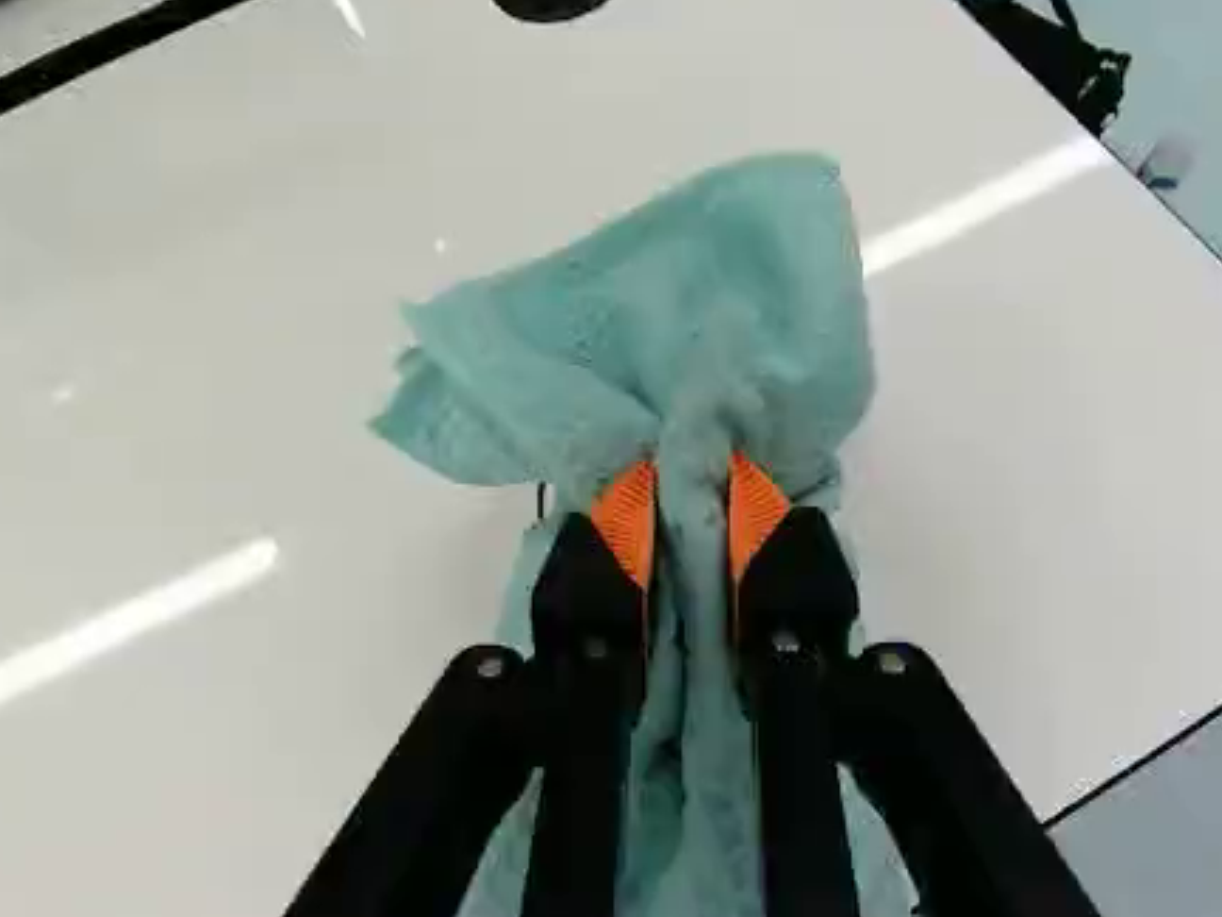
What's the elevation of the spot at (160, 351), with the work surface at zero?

0.000 metres

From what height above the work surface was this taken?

0.294 metres

